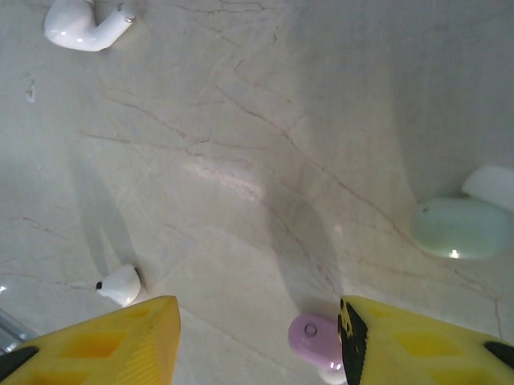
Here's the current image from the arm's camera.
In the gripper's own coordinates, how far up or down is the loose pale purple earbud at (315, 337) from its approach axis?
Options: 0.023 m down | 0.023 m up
0.023 m down
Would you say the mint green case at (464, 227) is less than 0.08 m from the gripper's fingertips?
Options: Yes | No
Yes
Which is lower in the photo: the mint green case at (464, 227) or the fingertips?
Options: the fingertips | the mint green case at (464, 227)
the fingertips
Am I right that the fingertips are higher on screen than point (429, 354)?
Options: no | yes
yes
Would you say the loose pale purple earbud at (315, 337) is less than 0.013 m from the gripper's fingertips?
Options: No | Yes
No
